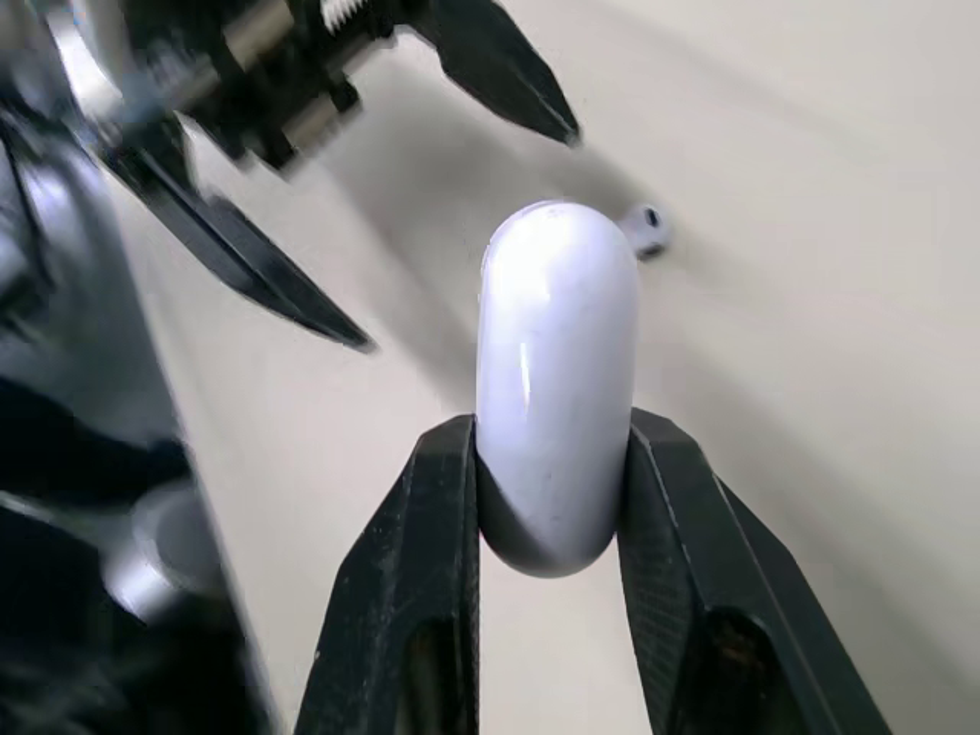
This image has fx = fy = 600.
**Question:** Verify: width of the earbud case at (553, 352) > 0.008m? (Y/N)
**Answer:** Y

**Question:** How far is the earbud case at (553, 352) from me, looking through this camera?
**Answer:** 7cm, roughly.

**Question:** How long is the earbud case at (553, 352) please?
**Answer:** I'd guess 5cm.

